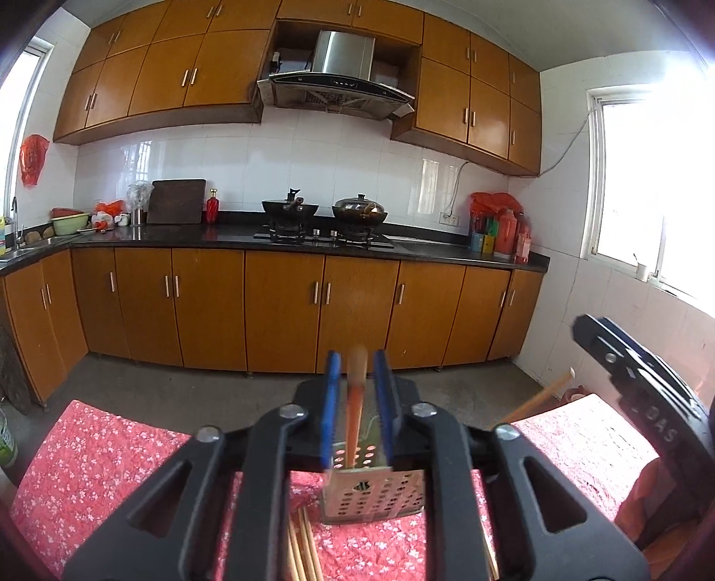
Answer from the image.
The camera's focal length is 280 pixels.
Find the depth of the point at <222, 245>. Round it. Roughly 111 centimetres.
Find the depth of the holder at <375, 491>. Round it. Roughly 21 centimetres.
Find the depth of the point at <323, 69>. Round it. Roughly 114 centimetres.
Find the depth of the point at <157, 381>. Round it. Roughly 113 centimetres.
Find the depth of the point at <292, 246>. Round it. Roughly 118 centimetres.
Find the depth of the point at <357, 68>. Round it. Roughly 118 centimetres.
